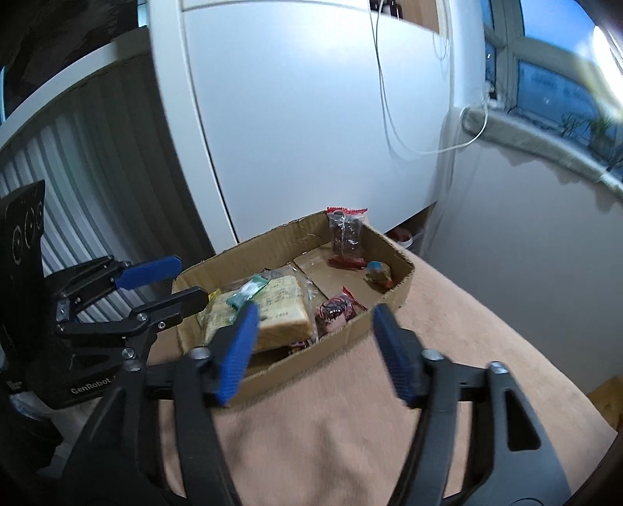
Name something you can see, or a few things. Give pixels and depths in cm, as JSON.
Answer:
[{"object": "crackers", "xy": [280, 311], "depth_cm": 21.0}]

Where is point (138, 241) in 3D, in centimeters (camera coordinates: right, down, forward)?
(-33.9, -0.8, 37.4)

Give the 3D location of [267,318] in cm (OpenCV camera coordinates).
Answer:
(-4.2, 6.6, 20.8)

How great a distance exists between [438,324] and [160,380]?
0.948ft

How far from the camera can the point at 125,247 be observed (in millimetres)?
361

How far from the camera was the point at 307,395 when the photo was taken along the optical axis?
0.210m

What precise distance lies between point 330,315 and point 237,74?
0.309m

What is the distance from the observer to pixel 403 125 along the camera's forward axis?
44.3 centimetres

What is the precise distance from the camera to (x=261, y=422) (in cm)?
18.8

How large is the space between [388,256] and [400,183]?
1.062 feet

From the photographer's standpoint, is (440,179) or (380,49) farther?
(440,179)

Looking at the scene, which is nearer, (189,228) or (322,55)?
(322,55)

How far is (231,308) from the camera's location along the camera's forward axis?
0.742 ft

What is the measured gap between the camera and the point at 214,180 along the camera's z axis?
0.943 feet

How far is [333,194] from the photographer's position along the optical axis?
0.434 meters

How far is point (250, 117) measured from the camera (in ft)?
0.907

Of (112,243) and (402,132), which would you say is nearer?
(112,243)

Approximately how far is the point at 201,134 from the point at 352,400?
1.125ft
